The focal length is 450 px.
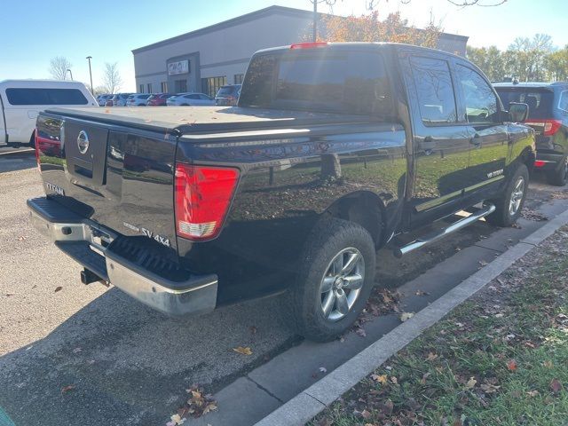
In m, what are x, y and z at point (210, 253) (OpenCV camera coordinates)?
(-0.39, 0.21, 2.42)

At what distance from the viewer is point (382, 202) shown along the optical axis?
3533mm

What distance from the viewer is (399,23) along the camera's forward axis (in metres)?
19.2

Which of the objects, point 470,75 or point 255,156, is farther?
point 470,75

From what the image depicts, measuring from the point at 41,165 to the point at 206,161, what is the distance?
215cm

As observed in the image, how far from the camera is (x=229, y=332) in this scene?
3.56 m

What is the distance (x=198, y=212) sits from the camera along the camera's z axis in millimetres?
2295

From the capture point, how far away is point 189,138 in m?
2.29

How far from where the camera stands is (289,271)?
2.92 m

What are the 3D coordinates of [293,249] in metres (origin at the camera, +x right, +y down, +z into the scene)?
(0.06, 0.23, 2.90)

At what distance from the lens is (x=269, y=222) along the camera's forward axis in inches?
104

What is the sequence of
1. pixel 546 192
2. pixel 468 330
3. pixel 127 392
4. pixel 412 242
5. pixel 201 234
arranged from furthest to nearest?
pixel 546 192
pixel 412 242
pixel 468 330
pixel 127 392
pixel 201 234

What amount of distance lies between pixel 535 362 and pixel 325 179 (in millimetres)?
1802

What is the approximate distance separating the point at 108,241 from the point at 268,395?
1422 mm

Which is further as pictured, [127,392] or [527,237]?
[527,237]

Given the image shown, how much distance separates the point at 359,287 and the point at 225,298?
132cm

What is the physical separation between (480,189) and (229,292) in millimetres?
3635

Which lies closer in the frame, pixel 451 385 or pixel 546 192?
pixel 451 385

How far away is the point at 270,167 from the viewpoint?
256cm

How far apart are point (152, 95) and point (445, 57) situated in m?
29.7

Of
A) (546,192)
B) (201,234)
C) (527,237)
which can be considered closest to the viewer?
(201,234)

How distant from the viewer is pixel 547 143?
8.32m

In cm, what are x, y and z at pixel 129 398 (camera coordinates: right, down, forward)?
(-95, 113, 279)
